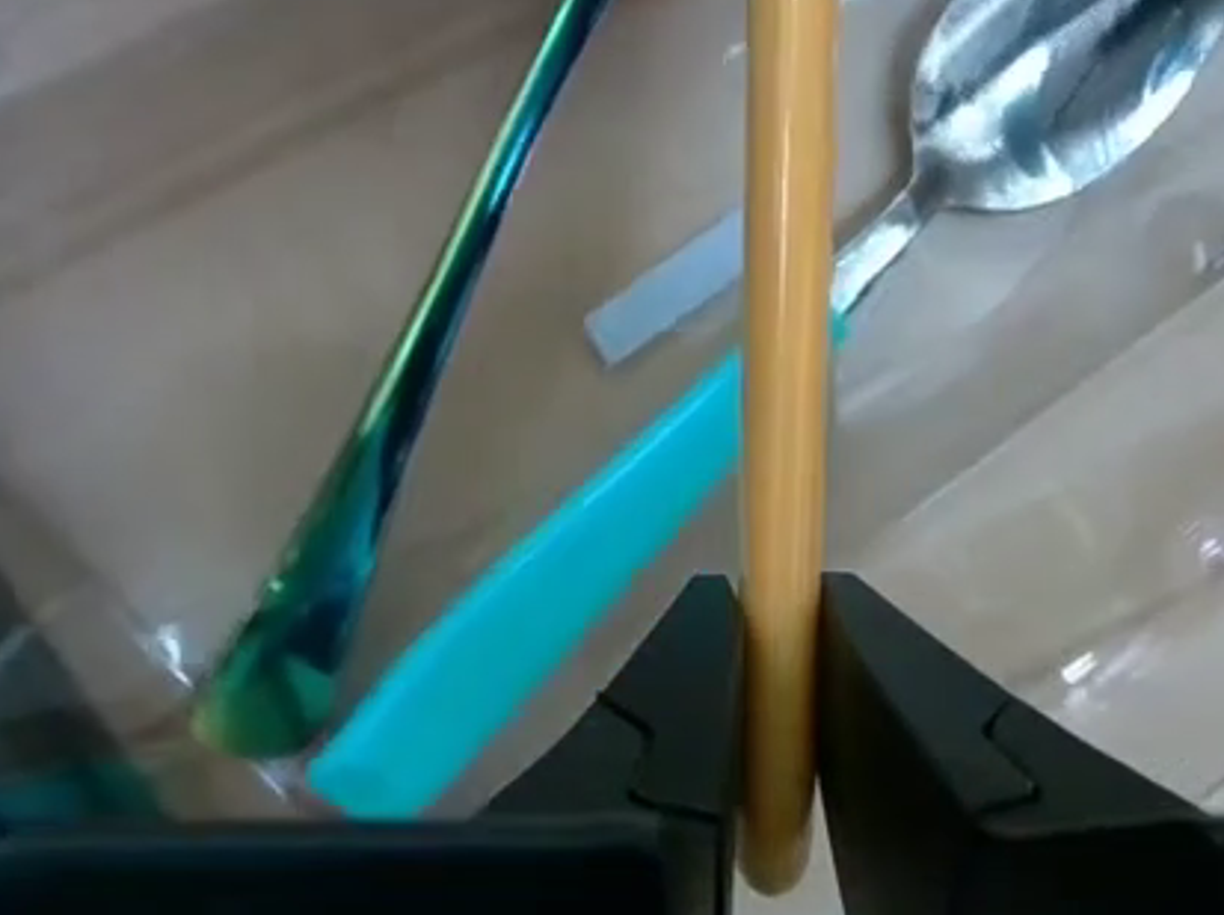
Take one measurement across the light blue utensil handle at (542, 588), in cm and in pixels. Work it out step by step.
Real size ≈ 1.8 cm
Edges: (506, 555), (587, 629)
Size in pixels = √((587 - 506)² + (629 - 555)²) = 110 px
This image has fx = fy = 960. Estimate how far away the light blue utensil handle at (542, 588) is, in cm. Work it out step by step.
Distance = focal length · real size / size in pixels = 960 · 1.8 / 110 = 15.7 cm
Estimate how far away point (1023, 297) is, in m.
0.168
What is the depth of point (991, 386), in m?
0.170
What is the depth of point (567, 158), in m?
0.151
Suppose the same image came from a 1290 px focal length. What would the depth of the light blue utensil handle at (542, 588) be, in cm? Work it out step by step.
Distance = focal length · real size / size in pixels = 1290 · 1.8 / 110 = 21.1 cm
